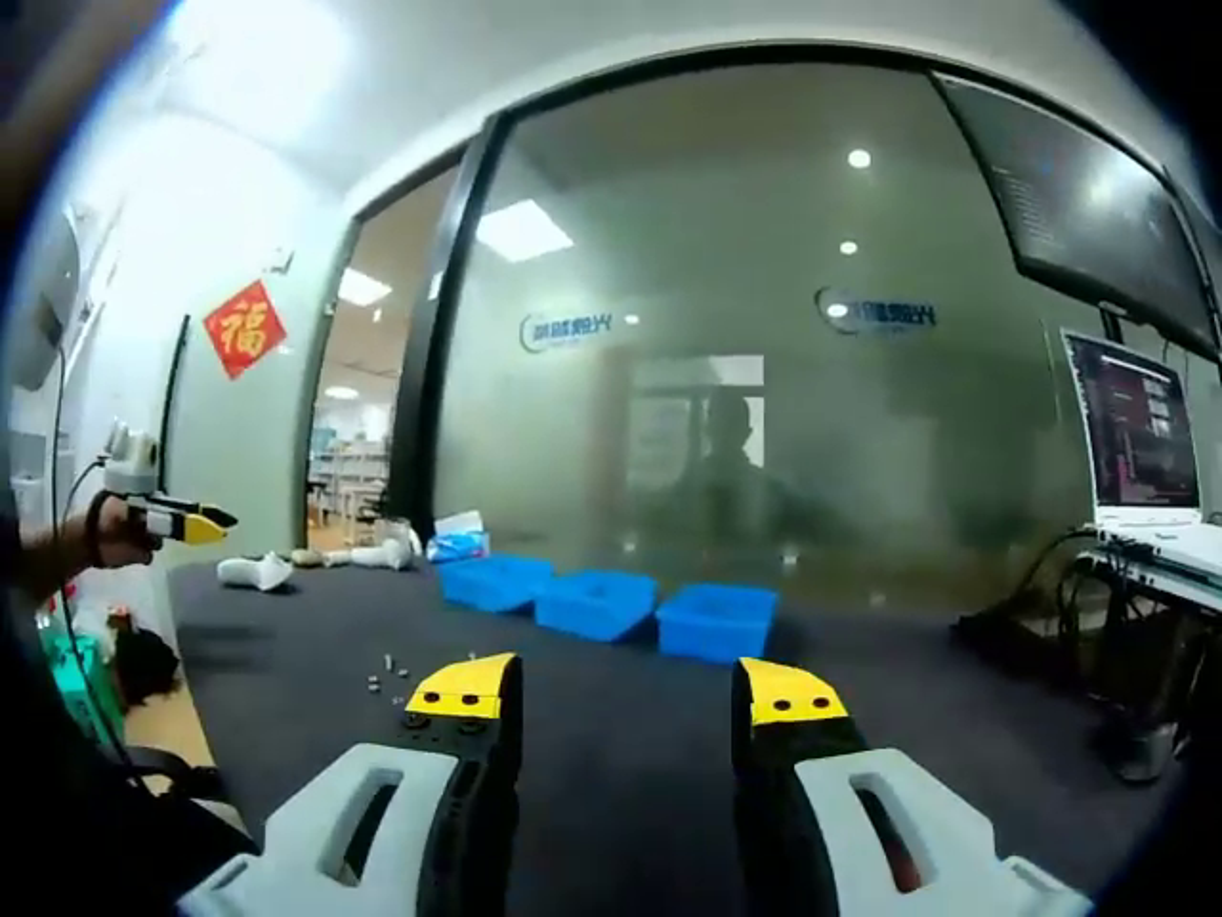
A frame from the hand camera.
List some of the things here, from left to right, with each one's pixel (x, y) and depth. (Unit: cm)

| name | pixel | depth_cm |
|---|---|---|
| blue and white packet | [463, 535] | 80.8 |
| blue plastic bin | [497, 583] | 50.7 |
| blue plastic bin | [604, 606] | 44.4 |
| blue plastic bin | [715, 623] | 39.0 |

